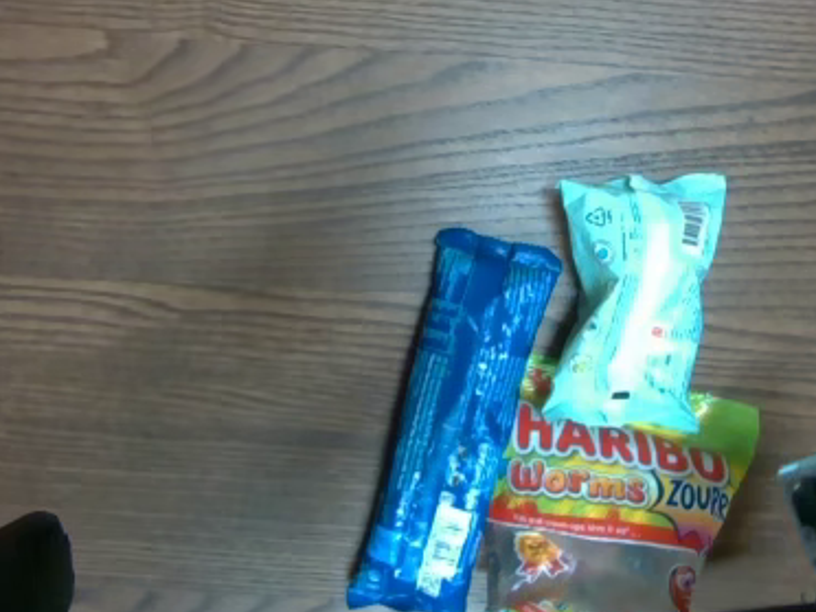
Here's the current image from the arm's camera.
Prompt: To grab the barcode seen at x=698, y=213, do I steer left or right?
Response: Right, I think.

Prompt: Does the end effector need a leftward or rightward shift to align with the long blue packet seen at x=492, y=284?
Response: Pretty sure it's right.

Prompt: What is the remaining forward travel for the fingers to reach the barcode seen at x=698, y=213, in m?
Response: Still 0.253 m.

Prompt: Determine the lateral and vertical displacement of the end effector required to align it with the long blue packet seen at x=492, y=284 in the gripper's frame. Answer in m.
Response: You'd move 0.027 m to the right and 0.070 m down.

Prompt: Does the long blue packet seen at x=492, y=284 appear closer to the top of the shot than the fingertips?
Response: Yes.

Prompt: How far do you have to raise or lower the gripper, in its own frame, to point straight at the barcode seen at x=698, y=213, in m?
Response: In the gripper's frame, the vertical correction needed to align with the barcode seen at x=698, y=213 is 0.038 m down.

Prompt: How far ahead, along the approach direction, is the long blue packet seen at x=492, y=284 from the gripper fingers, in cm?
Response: The long blue packet seen at x=492, y=284: 24.1 cm.

